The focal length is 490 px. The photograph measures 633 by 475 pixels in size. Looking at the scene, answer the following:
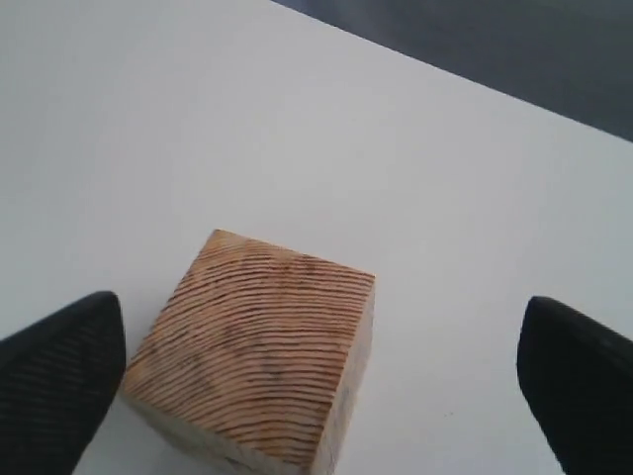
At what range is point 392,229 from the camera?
31.5cm

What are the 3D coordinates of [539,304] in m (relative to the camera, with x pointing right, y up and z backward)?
(0.051, -0.020, -0.112)

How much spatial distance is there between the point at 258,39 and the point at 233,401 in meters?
0.370

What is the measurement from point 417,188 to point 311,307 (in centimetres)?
16.7

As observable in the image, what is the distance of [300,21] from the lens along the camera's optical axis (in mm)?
479

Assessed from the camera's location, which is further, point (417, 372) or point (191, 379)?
point (417, 372)

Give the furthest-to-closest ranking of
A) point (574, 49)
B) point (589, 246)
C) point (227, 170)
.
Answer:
1. point (574, 49)
2. point (227, 170)
3. point (589, 246)

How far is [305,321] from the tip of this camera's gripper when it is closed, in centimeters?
7.4

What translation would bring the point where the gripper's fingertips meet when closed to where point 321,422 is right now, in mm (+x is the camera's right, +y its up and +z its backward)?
(0, -37, -49)

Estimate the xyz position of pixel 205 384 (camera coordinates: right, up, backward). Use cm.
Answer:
(-4.1, -6.1, -17.9)

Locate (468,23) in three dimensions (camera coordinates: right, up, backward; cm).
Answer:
(27.0, 34.4, -87.2)

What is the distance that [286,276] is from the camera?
0.207 m

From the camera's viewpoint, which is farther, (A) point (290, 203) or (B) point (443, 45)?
(B) point (443, 45)

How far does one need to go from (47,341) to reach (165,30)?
0.446 metres

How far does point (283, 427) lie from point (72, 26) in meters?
0.467

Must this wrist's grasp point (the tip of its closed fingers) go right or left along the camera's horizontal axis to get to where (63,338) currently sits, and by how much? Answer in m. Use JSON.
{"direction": "left", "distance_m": 0.050}

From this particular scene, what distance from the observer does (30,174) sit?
356 mm

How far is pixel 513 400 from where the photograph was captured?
24.4 cm

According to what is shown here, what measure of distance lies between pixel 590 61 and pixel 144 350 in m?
0.832

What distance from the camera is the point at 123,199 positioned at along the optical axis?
13.31 inches

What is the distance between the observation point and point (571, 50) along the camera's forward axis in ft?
2.594

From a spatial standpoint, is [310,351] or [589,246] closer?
[310,351]

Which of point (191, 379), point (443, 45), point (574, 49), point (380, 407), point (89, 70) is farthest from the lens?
point (443, 45)

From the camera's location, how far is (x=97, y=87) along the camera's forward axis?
0.420 metres

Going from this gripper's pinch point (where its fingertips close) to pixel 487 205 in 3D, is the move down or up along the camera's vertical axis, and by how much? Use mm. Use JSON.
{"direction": "up", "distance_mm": 41}

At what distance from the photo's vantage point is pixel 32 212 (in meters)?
0.333

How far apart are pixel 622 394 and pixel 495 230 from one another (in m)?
0.236
